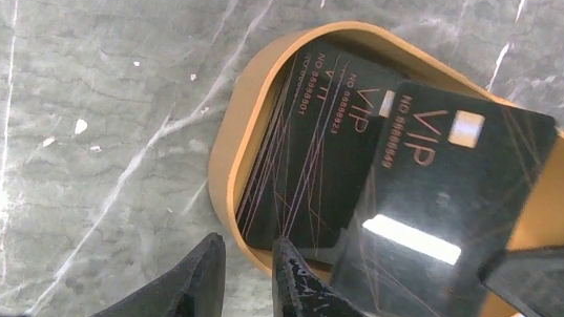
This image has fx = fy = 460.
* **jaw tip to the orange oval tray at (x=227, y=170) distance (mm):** 29
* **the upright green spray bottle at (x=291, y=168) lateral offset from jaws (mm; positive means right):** no upright green spray bottle in this image
